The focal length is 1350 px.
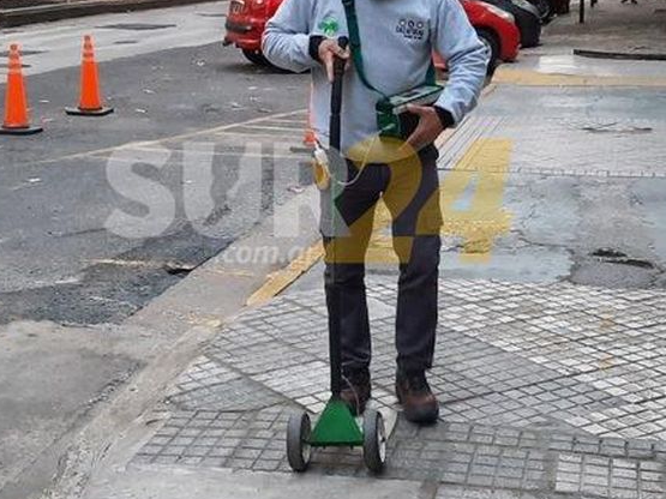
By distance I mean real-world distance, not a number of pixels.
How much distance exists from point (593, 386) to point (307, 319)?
56.4 inches

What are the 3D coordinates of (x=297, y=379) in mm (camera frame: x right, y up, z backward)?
(-140, -504, -5262)

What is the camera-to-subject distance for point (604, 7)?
32030 millimetres

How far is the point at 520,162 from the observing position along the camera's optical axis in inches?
401

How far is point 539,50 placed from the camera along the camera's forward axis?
2067 cm

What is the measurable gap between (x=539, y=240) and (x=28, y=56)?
13.7 meters

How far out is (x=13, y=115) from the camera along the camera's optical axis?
40.2 feet

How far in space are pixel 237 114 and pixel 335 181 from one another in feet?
31.1

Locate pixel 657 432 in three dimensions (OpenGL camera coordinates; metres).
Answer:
(1.11, -0.63, -4.70)

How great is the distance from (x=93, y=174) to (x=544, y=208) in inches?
141

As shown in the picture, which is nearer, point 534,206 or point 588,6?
point 534,206

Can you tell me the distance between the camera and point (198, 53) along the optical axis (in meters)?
20.7

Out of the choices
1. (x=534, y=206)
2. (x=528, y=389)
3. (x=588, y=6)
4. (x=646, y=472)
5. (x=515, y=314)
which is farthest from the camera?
(x=588, y=6)

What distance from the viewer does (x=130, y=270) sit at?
740 centimetres

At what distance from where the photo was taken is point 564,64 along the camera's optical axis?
18.4m

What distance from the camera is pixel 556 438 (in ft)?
15.2

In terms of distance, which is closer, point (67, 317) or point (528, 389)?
point (528, 389)

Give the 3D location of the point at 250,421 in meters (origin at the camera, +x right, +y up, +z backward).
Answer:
(-0.29, -0.61, -4.83)

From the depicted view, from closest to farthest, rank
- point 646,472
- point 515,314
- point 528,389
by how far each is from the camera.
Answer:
point 646,472
point 528,389
point 515,314

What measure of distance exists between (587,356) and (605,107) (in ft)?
27.3

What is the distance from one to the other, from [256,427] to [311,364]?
2.38 feet

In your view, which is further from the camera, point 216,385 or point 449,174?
point 449,174

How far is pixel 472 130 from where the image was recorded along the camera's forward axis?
1192 centimetres
